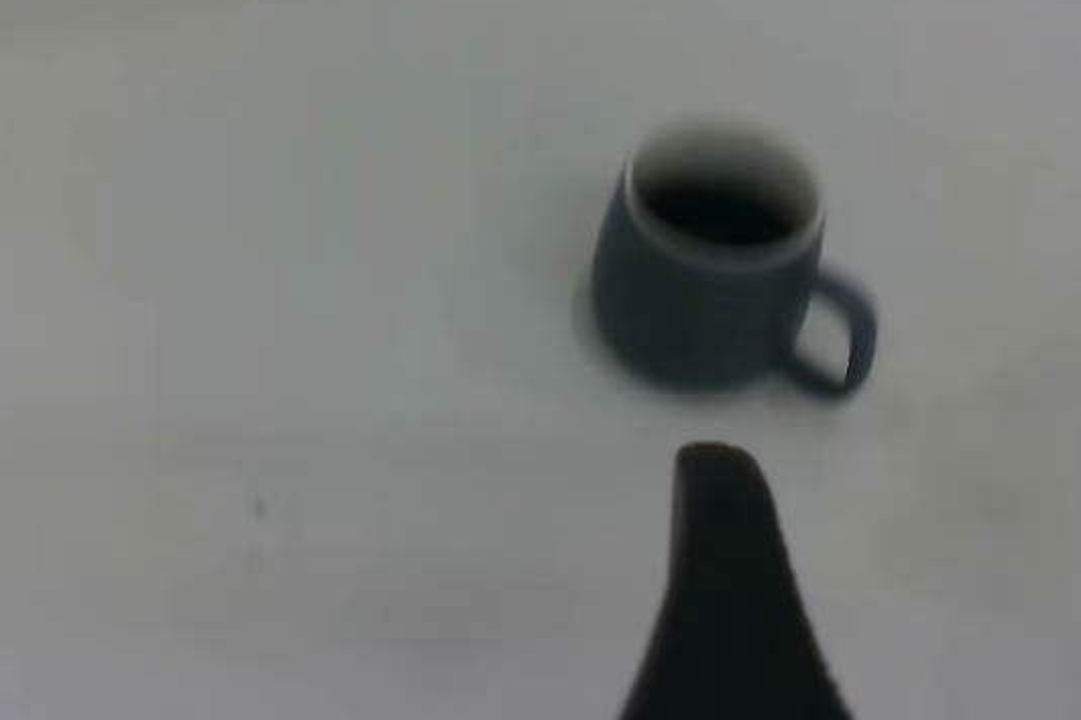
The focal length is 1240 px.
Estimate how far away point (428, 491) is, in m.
0.497
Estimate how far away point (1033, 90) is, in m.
0.683
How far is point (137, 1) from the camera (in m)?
0.704
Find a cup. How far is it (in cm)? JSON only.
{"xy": [715, 263], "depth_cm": 47.2}
